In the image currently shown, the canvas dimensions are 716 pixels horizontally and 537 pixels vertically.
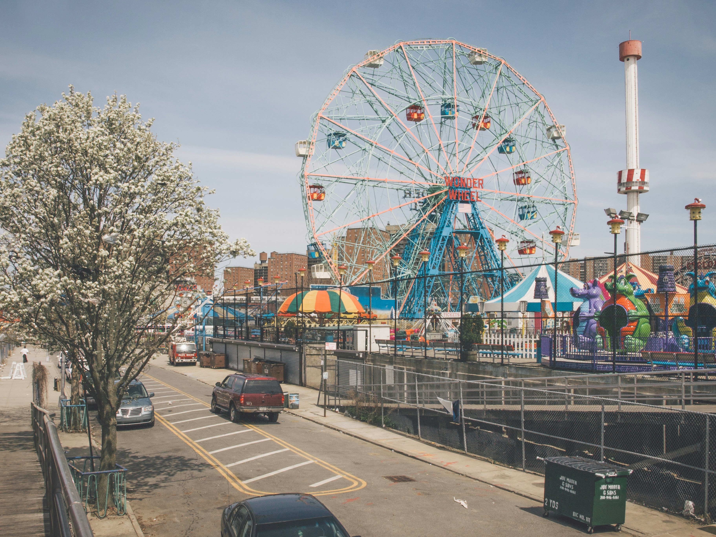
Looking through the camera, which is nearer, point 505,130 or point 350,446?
point 350,446

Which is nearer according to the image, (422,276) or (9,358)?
(422,276)

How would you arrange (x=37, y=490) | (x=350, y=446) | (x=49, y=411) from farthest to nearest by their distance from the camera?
(x=49, y=411)
(x=350, y=446)
(x=37, y=490)

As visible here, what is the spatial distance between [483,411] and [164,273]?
407 inches

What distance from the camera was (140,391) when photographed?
21594 mm

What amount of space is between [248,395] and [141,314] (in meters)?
9.71

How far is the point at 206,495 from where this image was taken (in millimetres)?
12531

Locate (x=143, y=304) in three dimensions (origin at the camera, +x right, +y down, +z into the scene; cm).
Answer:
(-427, 72, 1205)

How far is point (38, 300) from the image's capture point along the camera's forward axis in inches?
415

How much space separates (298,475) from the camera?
46.0 feet

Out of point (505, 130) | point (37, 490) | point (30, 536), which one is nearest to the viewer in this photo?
point (30, 536)

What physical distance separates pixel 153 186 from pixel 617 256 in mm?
12647

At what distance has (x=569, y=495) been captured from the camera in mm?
10922

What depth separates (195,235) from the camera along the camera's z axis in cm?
1212

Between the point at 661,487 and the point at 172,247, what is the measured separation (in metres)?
10.8

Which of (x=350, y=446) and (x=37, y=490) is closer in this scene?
(x=37, y=490)

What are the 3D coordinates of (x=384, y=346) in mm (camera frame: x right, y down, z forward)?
(1387, 4120, 32031)

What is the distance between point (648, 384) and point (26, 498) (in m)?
12.8

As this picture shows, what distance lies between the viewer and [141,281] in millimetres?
11898

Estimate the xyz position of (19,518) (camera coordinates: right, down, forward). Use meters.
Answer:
(-4.74, 3.50, 8.48)

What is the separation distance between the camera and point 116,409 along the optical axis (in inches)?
479

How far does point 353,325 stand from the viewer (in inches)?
1436

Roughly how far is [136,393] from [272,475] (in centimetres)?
943
